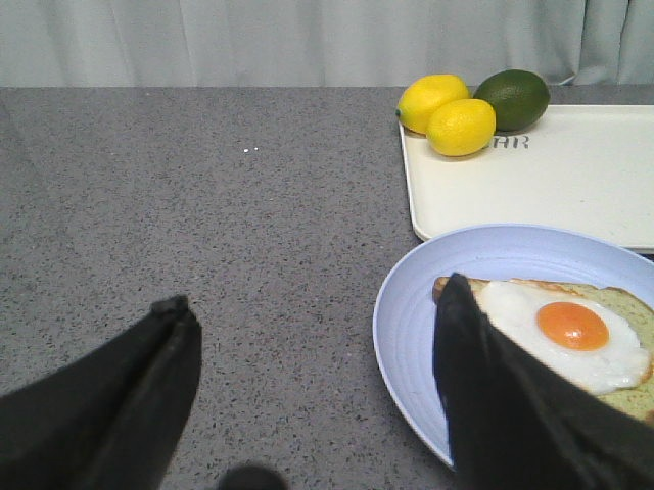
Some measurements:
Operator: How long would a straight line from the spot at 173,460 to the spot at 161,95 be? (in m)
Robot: roughly 0.537 meters
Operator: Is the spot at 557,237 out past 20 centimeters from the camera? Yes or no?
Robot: yes
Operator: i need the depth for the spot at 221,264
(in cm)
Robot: roughly 41.7 centimeters
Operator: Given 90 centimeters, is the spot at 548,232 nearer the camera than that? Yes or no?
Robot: yes
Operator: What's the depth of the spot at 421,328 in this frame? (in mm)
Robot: roughly 353 millimeters
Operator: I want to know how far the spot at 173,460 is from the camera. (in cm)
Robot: roughly 28.5 centimeters
